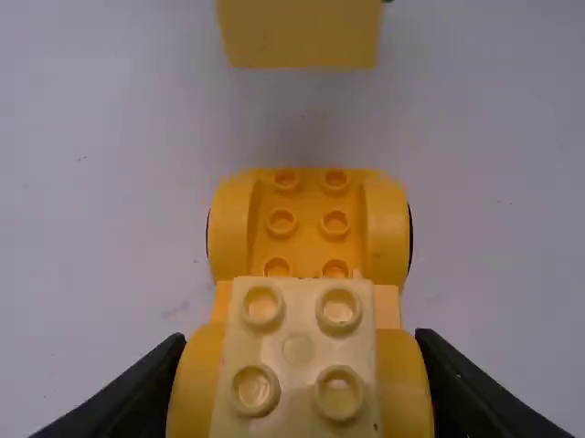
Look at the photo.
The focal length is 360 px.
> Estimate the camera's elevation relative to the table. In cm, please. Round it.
11
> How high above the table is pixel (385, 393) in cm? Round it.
4
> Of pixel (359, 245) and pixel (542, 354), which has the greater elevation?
pixel (359, 245)
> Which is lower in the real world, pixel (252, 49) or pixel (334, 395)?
pixel (334, 395)
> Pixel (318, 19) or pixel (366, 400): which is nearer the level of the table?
pixel (366, 400)
